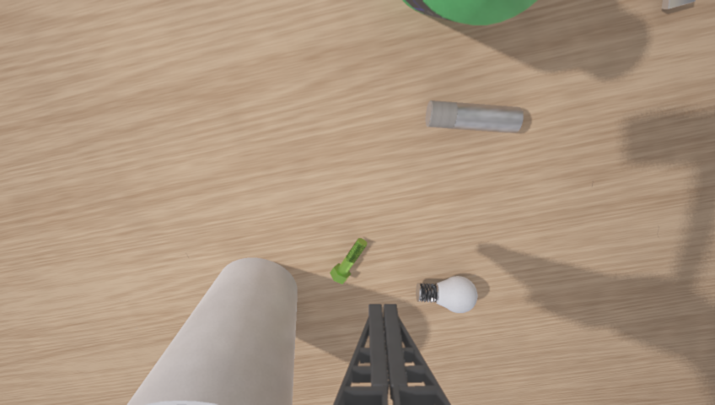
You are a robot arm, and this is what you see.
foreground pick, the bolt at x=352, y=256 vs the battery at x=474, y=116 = The battery
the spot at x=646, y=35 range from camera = 177 mm
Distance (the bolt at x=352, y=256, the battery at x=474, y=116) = 119 mm
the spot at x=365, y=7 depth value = 171 mm
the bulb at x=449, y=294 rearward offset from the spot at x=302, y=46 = 62 mm
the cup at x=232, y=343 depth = 180 mm
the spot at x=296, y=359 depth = 311 mm
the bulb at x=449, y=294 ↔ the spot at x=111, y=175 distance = 235 mm
